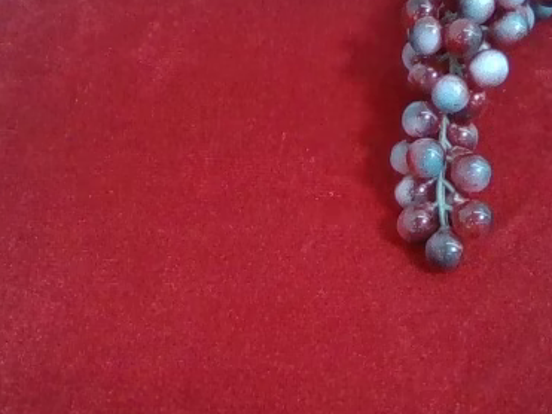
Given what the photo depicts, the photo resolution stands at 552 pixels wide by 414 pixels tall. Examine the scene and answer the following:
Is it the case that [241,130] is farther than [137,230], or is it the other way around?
[241,130]

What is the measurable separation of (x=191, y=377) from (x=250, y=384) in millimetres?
26

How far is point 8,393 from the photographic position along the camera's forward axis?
380 millimetres

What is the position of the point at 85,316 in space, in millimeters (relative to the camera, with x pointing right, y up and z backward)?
(-85, -49, -404)

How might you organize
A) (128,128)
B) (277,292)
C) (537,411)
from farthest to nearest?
(128,128) > (277,292) > (537,411)

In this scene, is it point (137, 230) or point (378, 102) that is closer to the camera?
point (137, 230)

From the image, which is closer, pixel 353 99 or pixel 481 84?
pixel 481 84

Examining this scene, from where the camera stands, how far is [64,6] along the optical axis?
0.53m

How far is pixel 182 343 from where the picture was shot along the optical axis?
1.304ft

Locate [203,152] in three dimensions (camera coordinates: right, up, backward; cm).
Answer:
(-3.7, 2.8, -46.4)

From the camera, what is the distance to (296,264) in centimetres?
42.5

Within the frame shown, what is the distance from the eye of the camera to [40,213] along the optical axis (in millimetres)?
437

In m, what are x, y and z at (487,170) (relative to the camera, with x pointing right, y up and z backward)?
(0.099, 0.017, -0.428)

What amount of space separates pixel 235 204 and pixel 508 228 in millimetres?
132

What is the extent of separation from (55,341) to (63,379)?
0.062ft

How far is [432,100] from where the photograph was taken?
447 mm

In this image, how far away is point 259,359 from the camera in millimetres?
394

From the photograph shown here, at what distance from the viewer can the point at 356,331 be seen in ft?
1.33

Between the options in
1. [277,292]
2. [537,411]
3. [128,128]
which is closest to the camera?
[537,411]

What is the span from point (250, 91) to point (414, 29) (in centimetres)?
9.2

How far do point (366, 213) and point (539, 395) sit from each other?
11.7cm

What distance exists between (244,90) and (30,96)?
113 mm

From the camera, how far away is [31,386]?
38.2 centimetres
